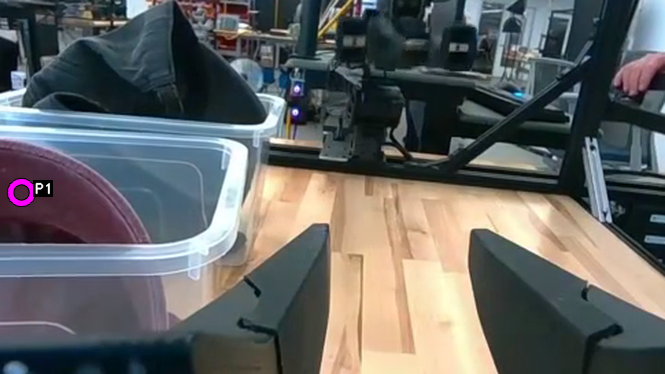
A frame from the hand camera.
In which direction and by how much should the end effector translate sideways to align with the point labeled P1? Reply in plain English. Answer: About 0.175 m left, I think.
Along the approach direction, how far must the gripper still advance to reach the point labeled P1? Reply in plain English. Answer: The point labeled P1: 0.096 m.
